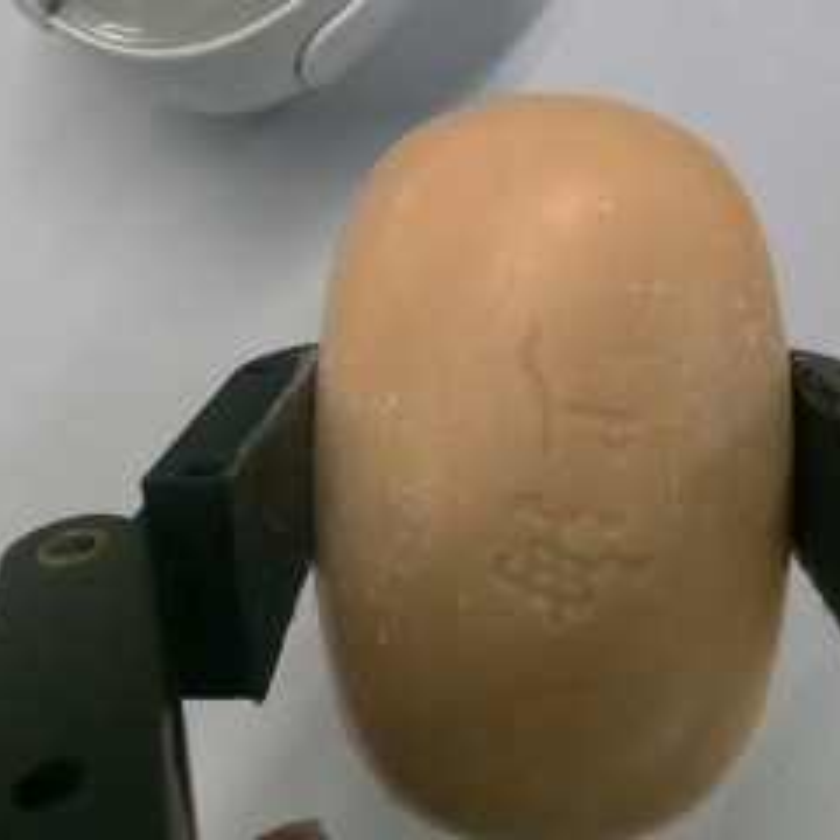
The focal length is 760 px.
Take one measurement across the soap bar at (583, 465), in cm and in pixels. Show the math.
True size ≈ 5.4 cm
Opposite edges: (316, 465), (789, 465)
Apparent size = 789 − 316 = 473 px
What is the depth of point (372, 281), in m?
0.082
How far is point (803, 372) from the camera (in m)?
0.097
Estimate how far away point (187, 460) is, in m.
0.073
